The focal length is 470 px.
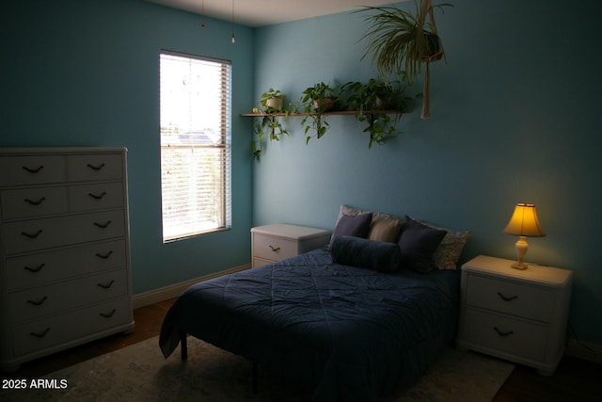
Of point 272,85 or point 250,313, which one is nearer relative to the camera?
point 250,313

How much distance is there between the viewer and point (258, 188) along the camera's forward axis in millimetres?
4996

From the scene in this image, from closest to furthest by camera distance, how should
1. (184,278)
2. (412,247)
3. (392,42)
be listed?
(392,42) < (412,247) < (184,278)

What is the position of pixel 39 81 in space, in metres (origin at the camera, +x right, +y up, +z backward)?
(-1.82, 0.83, -3.30)

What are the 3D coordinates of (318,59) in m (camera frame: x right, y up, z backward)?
(0.16, 1.30, -4.38)

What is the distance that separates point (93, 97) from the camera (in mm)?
3600

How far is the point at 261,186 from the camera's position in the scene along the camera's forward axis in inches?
196

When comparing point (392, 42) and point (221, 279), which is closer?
point (392, 42)

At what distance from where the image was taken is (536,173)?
3.33 meters

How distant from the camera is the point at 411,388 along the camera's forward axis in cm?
282

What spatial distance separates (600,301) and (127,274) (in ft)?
10.8

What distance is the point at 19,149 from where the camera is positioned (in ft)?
9.49

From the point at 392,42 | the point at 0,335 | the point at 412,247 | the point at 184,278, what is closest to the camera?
the point at 392,42

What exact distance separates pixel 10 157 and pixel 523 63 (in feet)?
11.2

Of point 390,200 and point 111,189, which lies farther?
point 390,200

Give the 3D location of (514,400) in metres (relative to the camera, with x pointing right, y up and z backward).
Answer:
(1.24, -1.16, -2.75)

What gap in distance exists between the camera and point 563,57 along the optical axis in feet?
10.4

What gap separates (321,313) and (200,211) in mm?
2266

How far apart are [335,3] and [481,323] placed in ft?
8.84

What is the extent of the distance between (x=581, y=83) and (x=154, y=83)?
3.20 m

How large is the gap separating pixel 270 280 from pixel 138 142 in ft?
5.55

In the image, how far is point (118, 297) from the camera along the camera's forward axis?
3.46m

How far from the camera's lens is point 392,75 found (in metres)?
3.88
